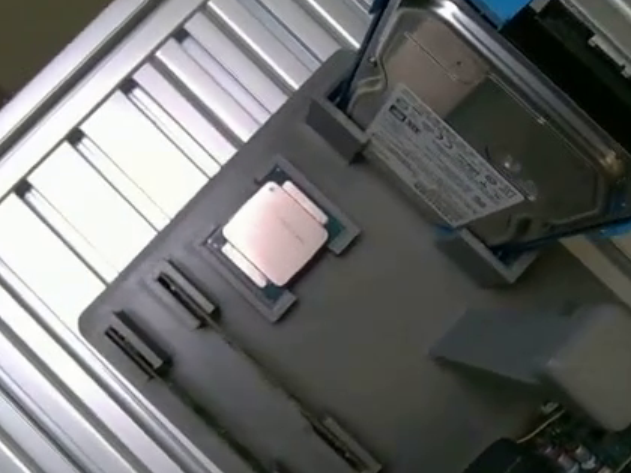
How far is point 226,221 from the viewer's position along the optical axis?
0.296 metres

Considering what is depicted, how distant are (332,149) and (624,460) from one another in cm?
19.1

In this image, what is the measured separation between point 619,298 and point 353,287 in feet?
0.468

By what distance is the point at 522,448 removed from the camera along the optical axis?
262 millimetres

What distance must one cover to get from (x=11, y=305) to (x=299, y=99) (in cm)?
18.9

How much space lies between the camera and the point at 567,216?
8.34 inches

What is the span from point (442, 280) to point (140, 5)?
0.220m

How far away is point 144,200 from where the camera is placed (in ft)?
1.027

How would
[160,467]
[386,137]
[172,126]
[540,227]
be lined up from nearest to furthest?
[540,227] → [386,137] → [160,467] → [172,126]

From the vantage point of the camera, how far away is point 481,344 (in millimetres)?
262

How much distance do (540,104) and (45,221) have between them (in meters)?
0.247

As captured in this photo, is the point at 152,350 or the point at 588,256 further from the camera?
the point at 588,256

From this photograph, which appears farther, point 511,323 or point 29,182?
point 29,182

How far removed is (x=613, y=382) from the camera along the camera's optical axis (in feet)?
0.573

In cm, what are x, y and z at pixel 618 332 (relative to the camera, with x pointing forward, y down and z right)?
(17.7, 2.8, 8.6)

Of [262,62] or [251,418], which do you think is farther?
[262,62]

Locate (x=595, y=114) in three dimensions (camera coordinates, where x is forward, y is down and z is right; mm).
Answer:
(172, -33, 76)

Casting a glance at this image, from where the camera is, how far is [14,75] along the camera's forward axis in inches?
43.26

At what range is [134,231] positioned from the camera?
30.8 centimetres

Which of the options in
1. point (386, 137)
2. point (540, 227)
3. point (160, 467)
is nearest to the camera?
point (540, 227)

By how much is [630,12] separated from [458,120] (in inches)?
8.07

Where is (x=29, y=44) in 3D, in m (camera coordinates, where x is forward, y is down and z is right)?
(1.115, -0.374, -0.554)

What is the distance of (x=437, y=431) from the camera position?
305 millimetres
